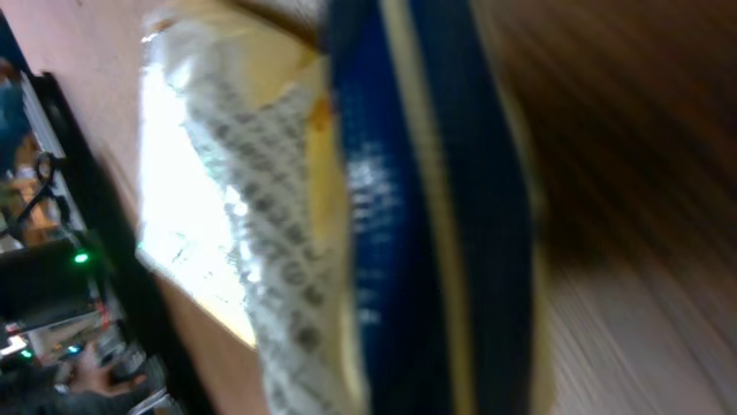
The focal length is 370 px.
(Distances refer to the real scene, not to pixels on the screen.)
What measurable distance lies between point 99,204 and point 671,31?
1.268 feet

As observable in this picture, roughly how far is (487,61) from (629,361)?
0.079m

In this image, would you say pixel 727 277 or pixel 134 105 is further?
pixel 134 105

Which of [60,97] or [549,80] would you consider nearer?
[549,80]

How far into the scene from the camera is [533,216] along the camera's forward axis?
3.55 inches

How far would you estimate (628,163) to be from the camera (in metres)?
0.078

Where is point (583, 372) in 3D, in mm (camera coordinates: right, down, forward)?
(56, 43, 96)

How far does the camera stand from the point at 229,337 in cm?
23.5

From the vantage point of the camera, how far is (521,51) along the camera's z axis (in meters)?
0.087

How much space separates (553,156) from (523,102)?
15mm

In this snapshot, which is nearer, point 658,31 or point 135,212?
point 658,31

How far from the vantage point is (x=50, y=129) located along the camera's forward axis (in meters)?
0.337

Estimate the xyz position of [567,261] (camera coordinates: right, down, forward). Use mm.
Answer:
(50, 14, 92)

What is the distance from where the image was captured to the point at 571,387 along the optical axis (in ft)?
0.323

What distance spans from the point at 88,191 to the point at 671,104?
393 millimetres

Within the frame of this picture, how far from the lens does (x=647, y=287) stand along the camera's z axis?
82 mm

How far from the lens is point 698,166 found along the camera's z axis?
0.234 ft

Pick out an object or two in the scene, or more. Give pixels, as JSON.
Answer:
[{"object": "packet", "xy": [344, 208]}]
